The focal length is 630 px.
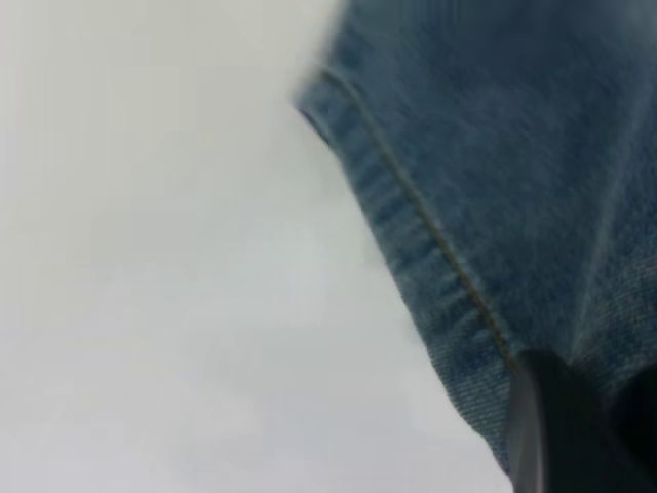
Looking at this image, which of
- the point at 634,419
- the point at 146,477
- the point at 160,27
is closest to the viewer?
the point at 634,419

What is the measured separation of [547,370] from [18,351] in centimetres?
28.7

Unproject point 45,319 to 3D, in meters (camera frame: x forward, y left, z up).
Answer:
(0.311, 0.142, -0.033)

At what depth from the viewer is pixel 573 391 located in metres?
0.11

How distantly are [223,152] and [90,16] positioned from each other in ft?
0.23

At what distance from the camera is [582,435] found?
0.09 meters

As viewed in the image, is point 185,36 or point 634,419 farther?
point 185,36

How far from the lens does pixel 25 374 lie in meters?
0.33

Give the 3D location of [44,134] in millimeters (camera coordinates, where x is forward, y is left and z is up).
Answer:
(272, 124, 51)

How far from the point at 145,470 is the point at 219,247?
138mm

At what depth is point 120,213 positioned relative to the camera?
0.916ft

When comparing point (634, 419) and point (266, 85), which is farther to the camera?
point (266, 85)

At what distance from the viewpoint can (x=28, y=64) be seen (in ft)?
0.84

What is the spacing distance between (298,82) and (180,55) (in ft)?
0.16

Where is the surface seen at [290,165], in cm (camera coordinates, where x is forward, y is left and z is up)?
(25.4, 1.8, 3.5)

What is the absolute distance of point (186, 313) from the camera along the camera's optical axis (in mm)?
291

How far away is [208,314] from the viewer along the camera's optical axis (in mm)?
287

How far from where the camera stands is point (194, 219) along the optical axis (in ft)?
0.89

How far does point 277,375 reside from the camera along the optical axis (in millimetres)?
290

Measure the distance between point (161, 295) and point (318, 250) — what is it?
79 mm

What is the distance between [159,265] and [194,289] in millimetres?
19

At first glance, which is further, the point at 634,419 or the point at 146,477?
the point at 146,477

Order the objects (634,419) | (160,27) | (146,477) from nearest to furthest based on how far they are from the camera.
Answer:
(634,419) → (160,27) → (146,477)
